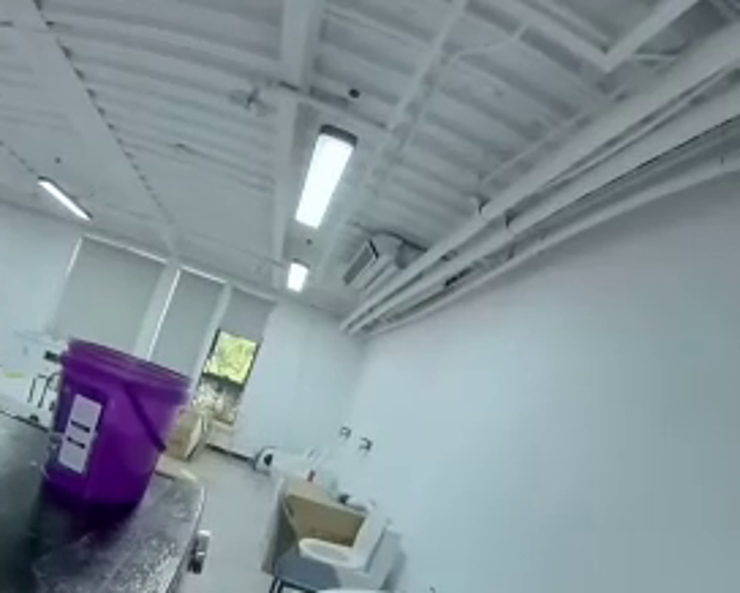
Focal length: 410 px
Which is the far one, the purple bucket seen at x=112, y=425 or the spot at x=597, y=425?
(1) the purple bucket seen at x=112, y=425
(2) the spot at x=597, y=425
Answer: (2) the spot at x=597, y=425
